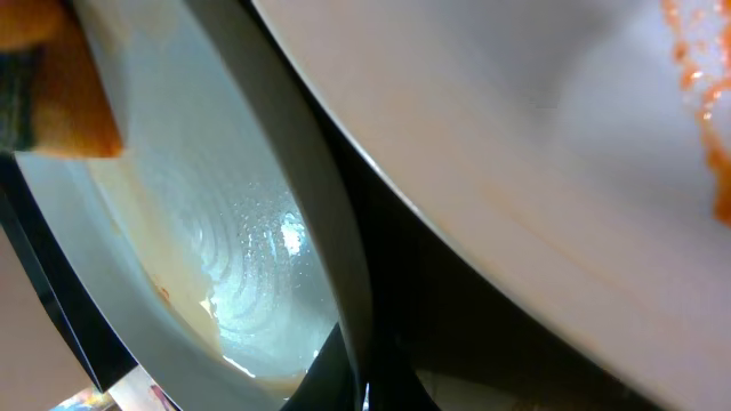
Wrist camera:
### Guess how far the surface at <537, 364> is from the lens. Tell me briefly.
From where the picture was taken, the surface at <537, 364> is about 0.08 meters away.

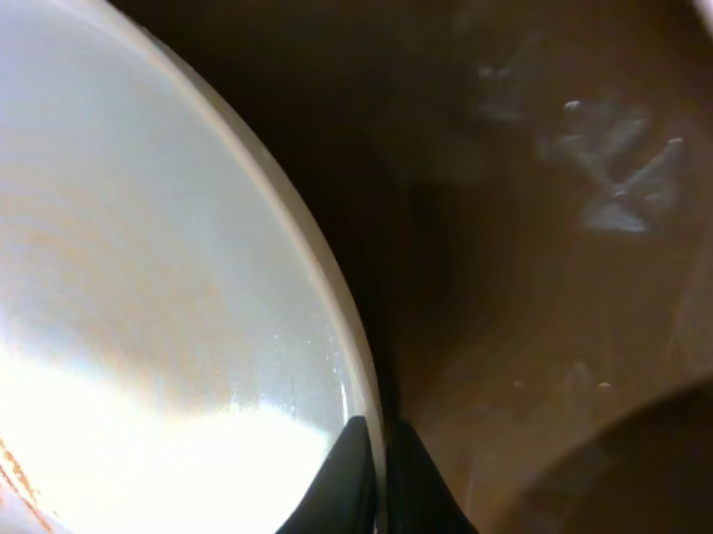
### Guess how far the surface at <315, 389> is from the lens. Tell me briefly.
From where the picture was taken, the surface at <315, 389> is about 0.10 meters away.

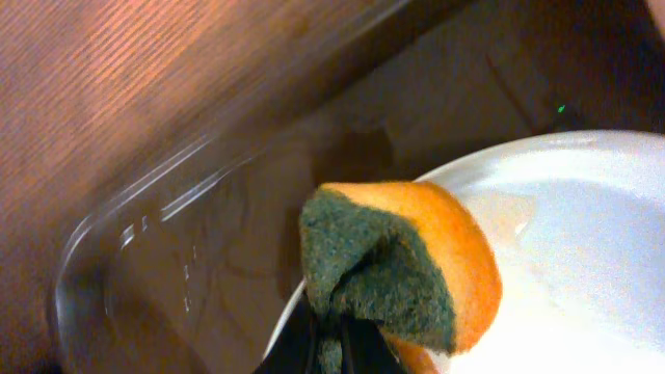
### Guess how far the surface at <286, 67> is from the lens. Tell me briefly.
From where the picture was taken, the surface at <286, 67> is about 0.12 meters away.

